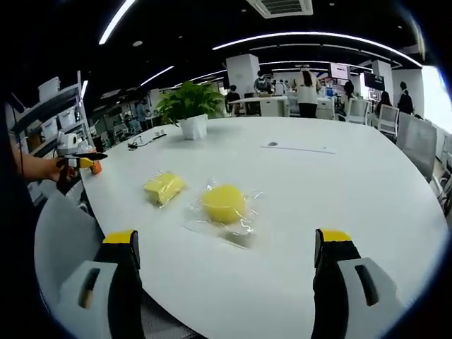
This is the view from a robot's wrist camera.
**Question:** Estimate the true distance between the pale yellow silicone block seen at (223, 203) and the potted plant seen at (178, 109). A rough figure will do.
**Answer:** About 63cm.

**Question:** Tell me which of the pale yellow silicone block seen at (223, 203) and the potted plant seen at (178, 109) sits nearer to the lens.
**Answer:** The pale yellow silicone block.

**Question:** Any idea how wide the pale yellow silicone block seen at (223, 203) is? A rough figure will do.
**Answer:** About 8cm.

